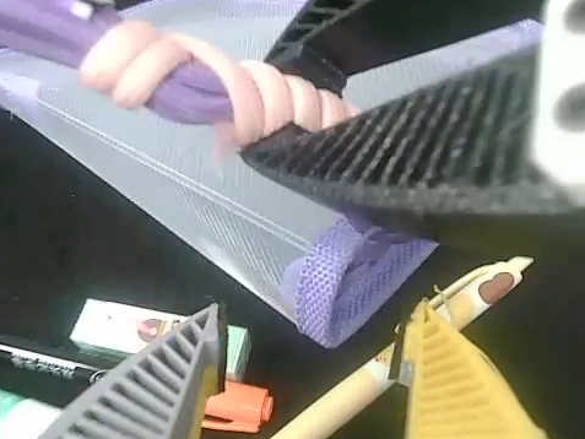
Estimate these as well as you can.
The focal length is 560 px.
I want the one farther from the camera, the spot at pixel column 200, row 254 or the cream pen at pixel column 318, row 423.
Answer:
spot at pixel column 200, row 254
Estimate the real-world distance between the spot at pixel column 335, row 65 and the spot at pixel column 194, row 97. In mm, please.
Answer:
34
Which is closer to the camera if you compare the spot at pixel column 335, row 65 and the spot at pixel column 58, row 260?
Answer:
spot at pixel column 335, row 65
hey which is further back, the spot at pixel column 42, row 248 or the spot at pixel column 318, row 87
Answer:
spot at pixel column 42, row 248
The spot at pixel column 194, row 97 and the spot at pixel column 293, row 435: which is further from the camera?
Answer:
spot at pixel column 293, row 435
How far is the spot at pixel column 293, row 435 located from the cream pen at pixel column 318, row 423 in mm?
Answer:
8
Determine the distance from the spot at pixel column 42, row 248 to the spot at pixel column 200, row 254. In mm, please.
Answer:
72
